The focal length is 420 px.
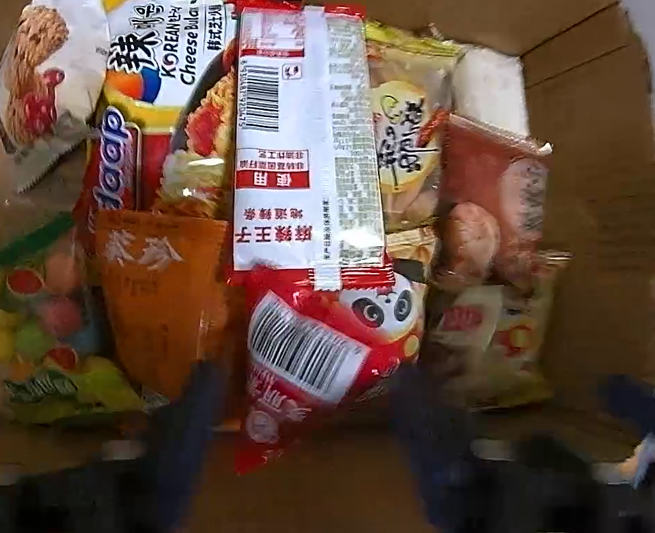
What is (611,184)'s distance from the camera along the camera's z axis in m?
0.20

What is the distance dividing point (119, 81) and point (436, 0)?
0.17 metres

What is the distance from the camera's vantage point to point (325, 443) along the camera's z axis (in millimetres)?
191

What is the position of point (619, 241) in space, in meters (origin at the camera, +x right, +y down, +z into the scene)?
(0.161, -0.013, 0.192)

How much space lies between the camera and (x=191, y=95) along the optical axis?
0.506 feet

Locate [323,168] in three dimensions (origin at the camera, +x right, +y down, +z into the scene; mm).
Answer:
(-1, -36, 153)

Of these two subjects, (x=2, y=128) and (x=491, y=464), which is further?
(x=2, y=128)

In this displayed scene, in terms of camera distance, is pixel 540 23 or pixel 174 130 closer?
pixel 174 130

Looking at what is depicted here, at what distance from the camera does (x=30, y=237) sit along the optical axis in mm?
144

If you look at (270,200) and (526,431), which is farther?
(526,431)

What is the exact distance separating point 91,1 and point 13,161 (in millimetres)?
86

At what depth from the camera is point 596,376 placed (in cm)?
19.9

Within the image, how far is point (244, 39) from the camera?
0.16m

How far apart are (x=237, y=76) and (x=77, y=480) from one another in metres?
0.15

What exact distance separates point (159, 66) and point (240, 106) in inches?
1.61

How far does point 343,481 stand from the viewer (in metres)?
0.15

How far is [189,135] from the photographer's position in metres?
0.15

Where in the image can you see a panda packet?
(334,341)
